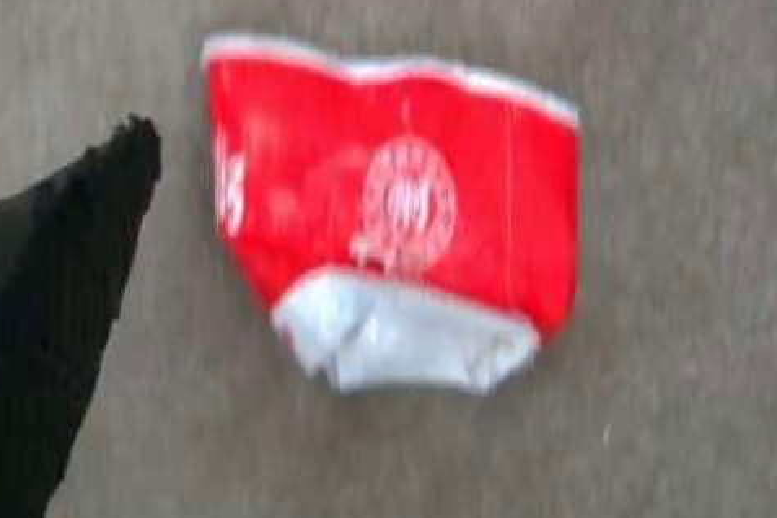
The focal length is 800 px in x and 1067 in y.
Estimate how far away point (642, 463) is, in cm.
35.3
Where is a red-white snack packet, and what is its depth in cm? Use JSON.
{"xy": [395, 193], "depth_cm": 31.0}
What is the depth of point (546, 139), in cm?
33.9
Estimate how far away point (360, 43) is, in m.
0.330
